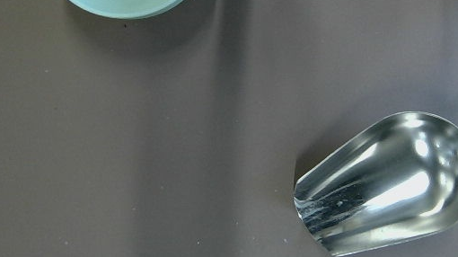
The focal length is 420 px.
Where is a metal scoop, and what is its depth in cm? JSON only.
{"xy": [402, 181], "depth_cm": 33.5}
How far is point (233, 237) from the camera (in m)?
0.357
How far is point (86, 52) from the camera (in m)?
0.369
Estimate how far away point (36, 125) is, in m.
0.365
